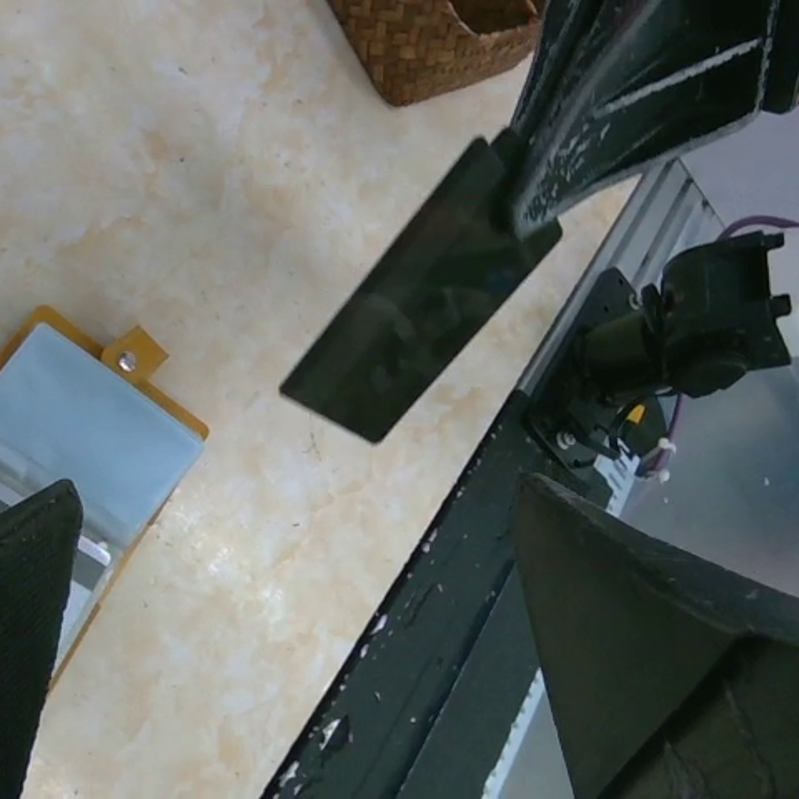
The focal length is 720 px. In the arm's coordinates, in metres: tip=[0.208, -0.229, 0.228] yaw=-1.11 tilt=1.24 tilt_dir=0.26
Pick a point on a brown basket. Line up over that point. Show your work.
Brown basket: at (431, 45)
Spot straight below the gripper: (63, 571)
Offset right in the image ≈ 0.187 m
Offset up in the image ≈ 0.340 m
Image right, in the arm's axes = (cos(yaw), sin(yaw)) = (cos(-1.11), sin(-1.11)) = (0.445, -0.896)
Image up, in the arm's axes = (-sin(yaw), cos(yaw)) = (0.896, 0.445)
Move = offset right × image right + offset up × image up = 0.187 × (0.445, -0.896) + 0.340 × (0.896, 0.445) = (0.388, -0.016) m
Target = tip + move = (0.208, -0.229) + (0.388, -0.016) = (0.596, -0.245) m
Length of the move = √(0.388² + (-0.016)²) = 0.388 m
Lined up before the move (within 0.02 m)? 0.388 ≥ 0.02, so no
